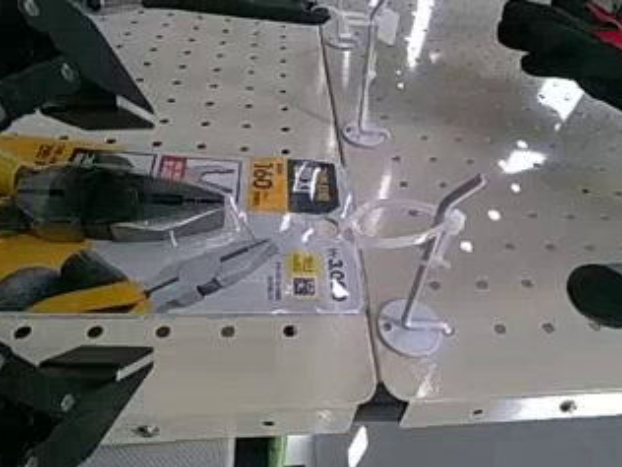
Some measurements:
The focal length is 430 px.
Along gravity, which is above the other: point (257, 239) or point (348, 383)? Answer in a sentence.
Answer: Point (257, 239) is higher.
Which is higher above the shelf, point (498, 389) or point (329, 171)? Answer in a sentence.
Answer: Point (329, 171) is higher.
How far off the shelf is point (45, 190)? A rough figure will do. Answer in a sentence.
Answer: It's 87mm up.
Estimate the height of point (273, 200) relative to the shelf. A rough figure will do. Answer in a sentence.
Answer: It's 75mm up.
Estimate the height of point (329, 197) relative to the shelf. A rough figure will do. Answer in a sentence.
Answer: It's 75mm up.
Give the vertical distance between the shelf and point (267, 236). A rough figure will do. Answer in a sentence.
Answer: It's 74mm up.
